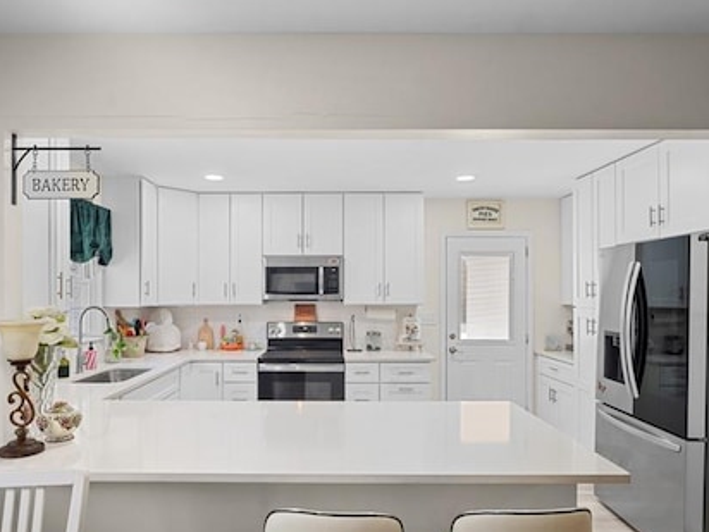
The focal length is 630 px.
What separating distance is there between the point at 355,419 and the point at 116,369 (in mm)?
2325

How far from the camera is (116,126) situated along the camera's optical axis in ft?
7.38

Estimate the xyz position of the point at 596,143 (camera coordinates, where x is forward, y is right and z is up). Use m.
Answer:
(3.95, 1.48, 0.75)

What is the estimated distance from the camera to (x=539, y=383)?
606cm

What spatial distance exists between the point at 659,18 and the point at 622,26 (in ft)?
0.39

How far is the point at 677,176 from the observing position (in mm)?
3578

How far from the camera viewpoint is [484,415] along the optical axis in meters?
2.77

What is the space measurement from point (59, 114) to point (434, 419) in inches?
74.7

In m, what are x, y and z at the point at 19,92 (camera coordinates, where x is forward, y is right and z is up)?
(2.27, -1.21, 0.62)

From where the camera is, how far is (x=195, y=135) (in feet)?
7.54

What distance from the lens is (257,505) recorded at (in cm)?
214

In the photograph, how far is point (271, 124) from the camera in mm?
2261

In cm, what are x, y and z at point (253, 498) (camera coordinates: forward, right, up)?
(214, -35, -80)

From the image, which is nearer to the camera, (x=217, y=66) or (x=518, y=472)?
(x=518, y=472)

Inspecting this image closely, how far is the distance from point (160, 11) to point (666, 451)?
3.24m

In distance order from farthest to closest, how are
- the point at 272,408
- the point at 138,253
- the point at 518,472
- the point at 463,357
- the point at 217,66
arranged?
the point at 463,357 > the point at 138,253 > the point at 272,408 > the point at 217,66 > the point at 518,472

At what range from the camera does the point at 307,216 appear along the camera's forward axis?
18.5ft

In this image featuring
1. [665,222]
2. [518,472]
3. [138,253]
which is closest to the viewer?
[518,472]

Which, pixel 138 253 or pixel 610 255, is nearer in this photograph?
pixel 610 255

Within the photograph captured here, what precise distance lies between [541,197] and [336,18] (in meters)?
4.48

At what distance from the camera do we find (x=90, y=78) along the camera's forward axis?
7.44 ft

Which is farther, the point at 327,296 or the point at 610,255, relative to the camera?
the point at 327,296

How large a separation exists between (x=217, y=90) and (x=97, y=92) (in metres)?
0.43
